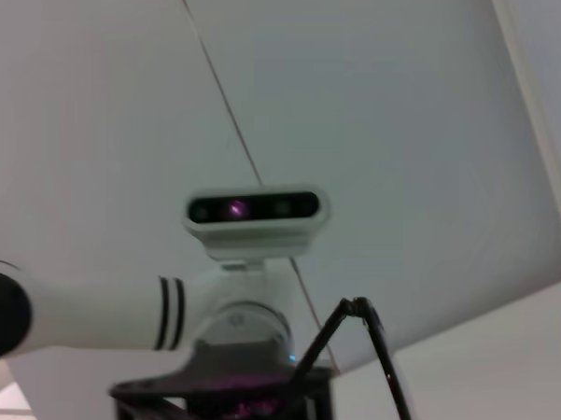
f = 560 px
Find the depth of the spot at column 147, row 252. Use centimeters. 72.0 cm
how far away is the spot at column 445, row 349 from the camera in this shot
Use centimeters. 75.2 cm
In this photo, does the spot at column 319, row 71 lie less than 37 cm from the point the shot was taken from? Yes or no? No
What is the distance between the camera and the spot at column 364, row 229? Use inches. 29.4 in
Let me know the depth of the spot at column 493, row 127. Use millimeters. 737 mm
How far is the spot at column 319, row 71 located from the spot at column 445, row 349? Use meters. 0.398 m
